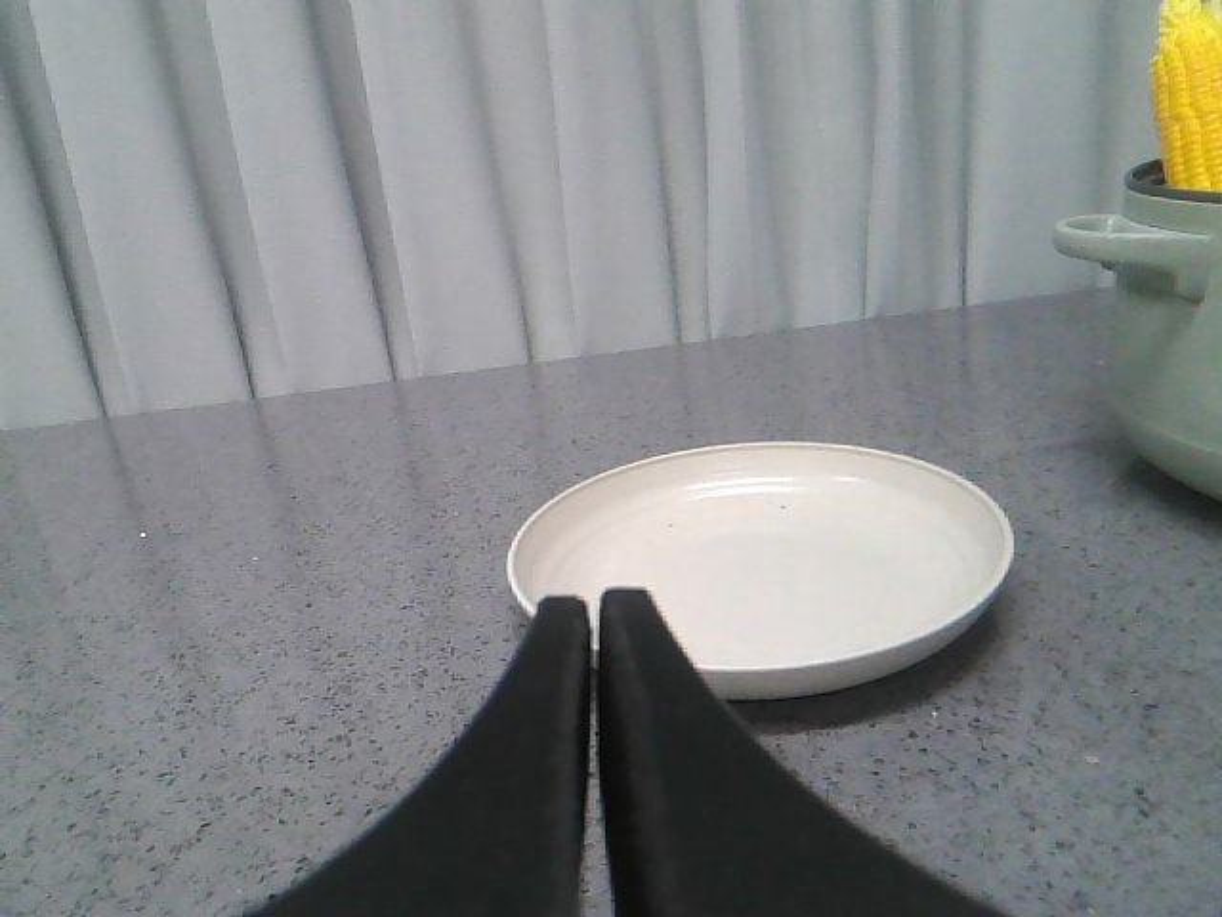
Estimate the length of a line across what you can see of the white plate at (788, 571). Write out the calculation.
Real size ≈ 18.6 cm
Opposite edges: (508, 571), (1005, 571)
Apparent size = 1005 - 508 = 497 px
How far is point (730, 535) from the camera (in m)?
0.427
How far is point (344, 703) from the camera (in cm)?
35.7
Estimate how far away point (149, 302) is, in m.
0.795
